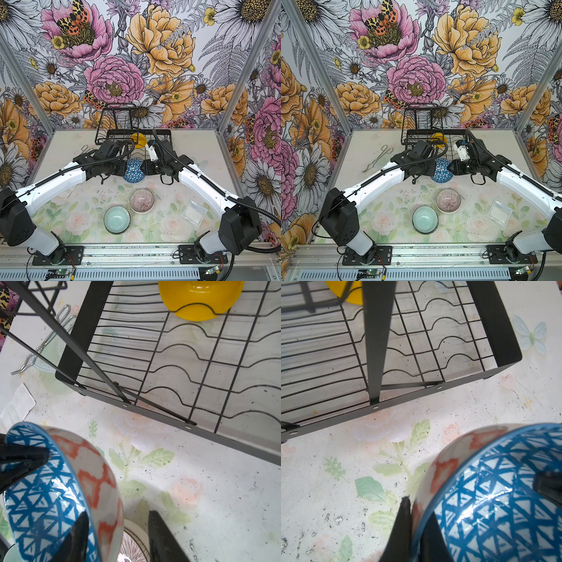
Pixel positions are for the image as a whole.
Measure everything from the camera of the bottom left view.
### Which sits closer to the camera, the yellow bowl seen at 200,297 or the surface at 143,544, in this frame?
The surface at 143,544

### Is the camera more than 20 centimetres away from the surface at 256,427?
Yes

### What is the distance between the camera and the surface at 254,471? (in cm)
23.2 centimetres

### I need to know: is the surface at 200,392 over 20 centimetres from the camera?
Yes

